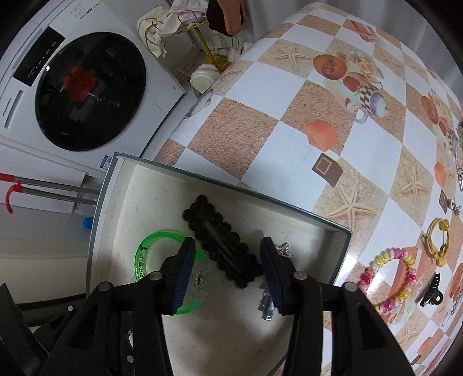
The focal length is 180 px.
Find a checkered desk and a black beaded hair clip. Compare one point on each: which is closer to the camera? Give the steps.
Checkered desk: pixel (260, 87), depth: about 15.4 cm
Black beaded hair clip: pixel (223, 243), depth: about 13.2 cm
Depths: 13.2 < 15.4
Closer to the camera: black beaded hair clip
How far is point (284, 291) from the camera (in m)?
0.07
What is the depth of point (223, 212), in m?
0.14
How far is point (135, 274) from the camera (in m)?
0.14
